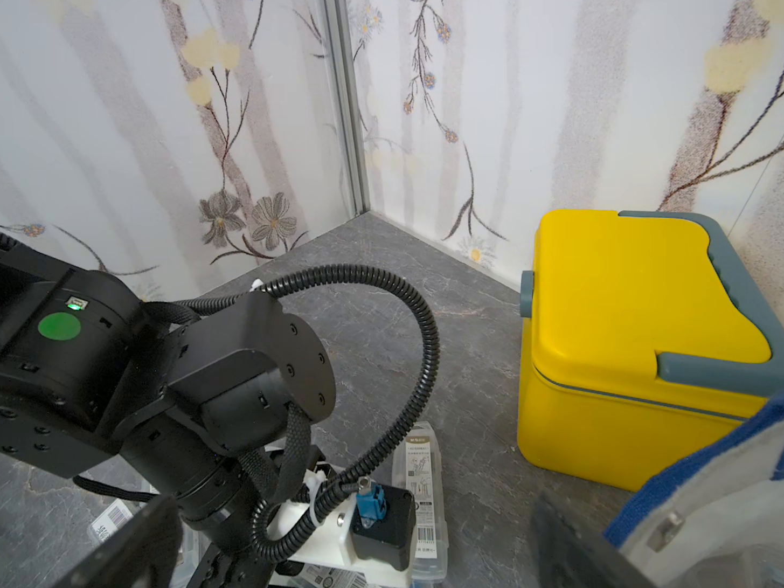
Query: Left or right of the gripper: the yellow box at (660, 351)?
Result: It's right for the yellow box at (660, 351).
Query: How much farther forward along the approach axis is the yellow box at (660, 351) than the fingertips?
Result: Around 16.0cm to go.
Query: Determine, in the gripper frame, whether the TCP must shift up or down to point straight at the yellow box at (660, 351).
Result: Move the gripper down.
